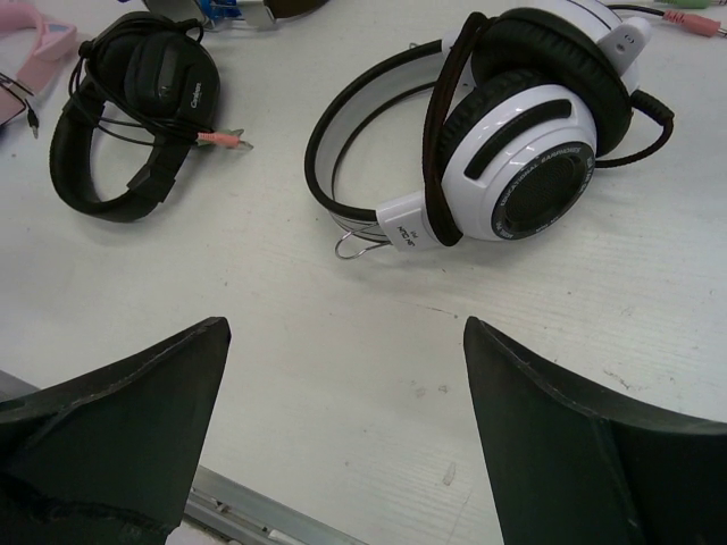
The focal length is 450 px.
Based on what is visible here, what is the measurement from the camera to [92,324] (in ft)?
1.29

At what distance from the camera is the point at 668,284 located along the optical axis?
266mm

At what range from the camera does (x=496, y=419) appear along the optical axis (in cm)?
11.5

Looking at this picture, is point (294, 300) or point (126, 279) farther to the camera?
point (126, 279)

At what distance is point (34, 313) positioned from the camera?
1.370 feet

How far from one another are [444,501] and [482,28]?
28.6cm

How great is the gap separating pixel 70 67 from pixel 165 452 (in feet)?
1.84

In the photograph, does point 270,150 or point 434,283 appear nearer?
point 434,283

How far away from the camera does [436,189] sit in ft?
0.80

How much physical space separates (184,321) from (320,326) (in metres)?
0.12

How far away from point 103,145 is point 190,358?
42.5cm

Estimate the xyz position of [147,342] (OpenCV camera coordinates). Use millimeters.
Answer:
(-181, 53, 370)

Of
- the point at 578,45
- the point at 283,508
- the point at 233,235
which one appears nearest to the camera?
the point at 578,45

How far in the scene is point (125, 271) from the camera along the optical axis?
0.40 metres

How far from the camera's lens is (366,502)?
11.25 inches

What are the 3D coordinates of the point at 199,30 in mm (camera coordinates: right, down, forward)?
(-148, -224, 396)

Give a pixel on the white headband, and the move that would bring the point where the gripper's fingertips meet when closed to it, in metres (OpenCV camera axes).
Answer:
(340, 124), offset (-0.012, -0.137, 0.195)

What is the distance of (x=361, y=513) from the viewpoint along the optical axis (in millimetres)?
285
